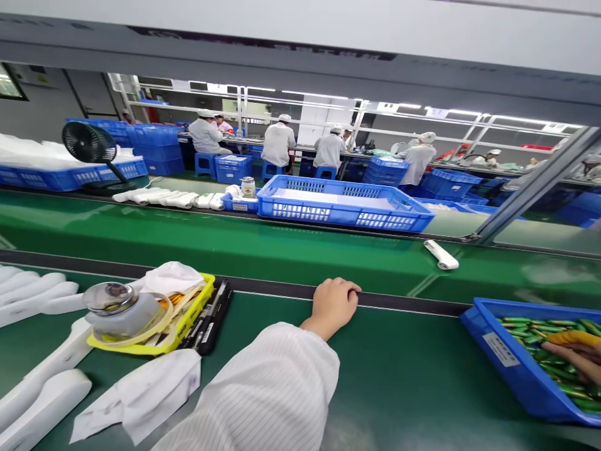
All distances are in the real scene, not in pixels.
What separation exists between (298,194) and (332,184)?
184mm

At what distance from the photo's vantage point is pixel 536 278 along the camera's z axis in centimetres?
133.7

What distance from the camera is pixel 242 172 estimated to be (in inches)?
125.10

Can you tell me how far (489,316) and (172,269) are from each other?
524 millimetres

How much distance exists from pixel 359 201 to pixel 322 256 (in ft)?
1.54

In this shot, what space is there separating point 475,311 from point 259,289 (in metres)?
0.40

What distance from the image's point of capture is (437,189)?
3361 mm

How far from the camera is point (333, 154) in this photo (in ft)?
10.26

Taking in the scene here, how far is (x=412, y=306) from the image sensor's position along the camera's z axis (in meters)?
0.39

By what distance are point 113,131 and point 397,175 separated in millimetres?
4160

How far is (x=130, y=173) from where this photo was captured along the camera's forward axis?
962 mm

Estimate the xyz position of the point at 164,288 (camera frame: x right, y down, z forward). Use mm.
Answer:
(-217, 134, 309)

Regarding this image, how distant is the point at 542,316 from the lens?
0.38 metres

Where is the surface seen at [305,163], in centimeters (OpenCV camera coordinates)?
(12.7, -189.1, 449.3)

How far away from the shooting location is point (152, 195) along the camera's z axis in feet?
2.35

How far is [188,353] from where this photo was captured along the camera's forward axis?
0.26 m

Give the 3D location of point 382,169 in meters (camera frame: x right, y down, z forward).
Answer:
(1.216, -1.102, 2.920)
